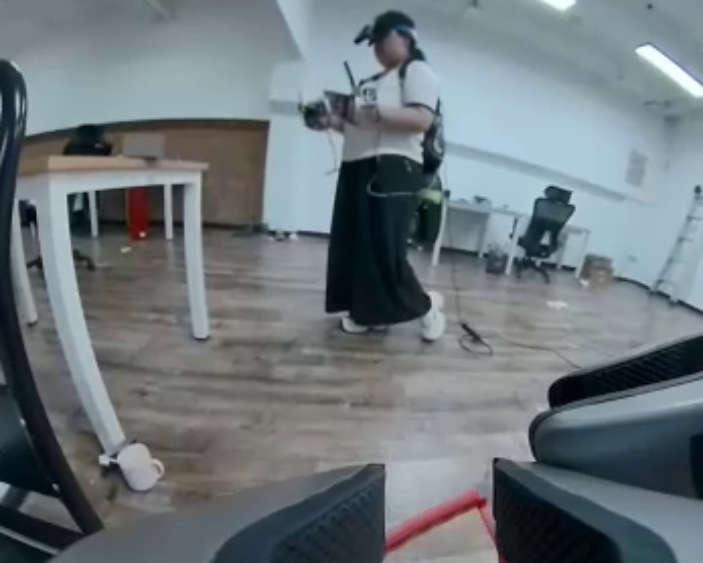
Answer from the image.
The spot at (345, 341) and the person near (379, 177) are 2.5 feet apart.
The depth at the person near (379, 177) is 4.0 feet.
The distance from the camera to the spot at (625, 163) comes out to 11.4 feet.
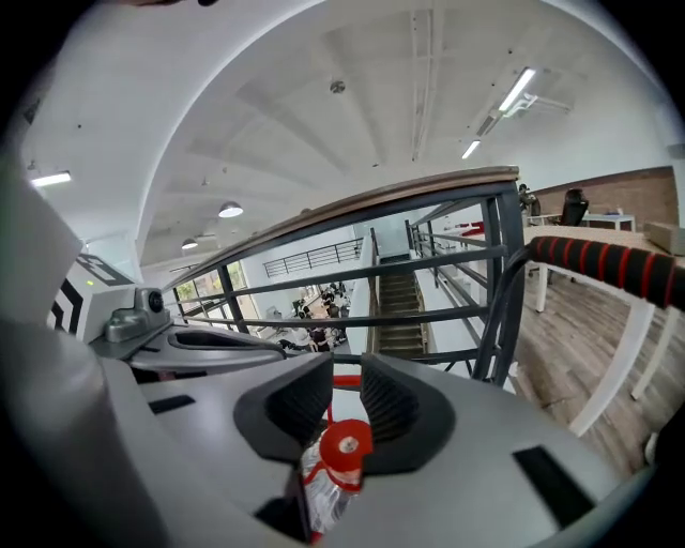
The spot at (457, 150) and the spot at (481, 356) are 23.0 feet apart.
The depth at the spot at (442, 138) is 11.4 feet.
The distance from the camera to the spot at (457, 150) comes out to 13.5 feet.
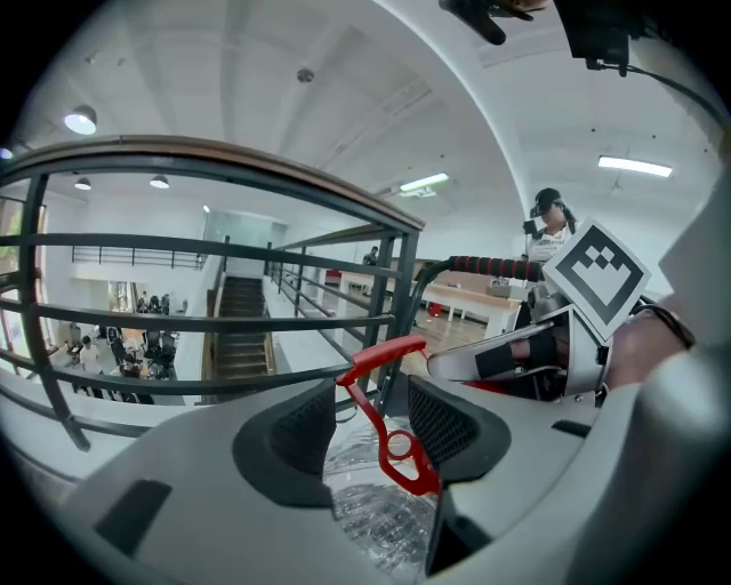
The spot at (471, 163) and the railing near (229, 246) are 13.9 feet apart.
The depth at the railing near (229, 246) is 1.0 feet.
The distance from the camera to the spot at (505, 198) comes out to 10.0 feet.
